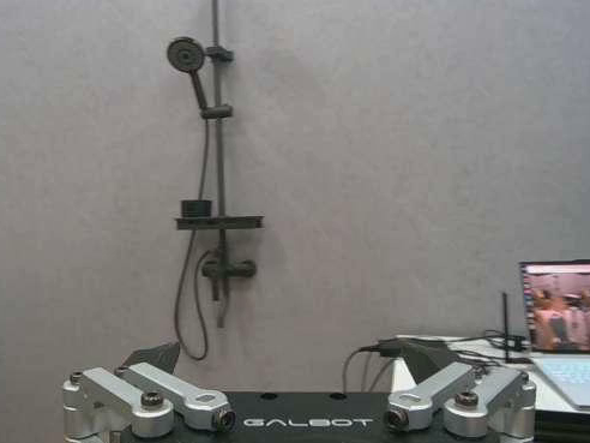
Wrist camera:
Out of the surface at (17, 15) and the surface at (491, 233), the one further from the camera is the surface at (17, 15).
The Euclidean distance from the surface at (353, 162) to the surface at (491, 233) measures 0.4 m.
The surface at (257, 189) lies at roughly 1.3 m from the camera.
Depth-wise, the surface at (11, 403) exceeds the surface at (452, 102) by 0.3 m.
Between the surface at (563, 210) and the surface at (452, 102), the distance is 0.4 m.
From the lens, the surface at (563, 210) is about 1.1 m away.
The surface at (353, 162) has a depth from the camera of 1.2 m.
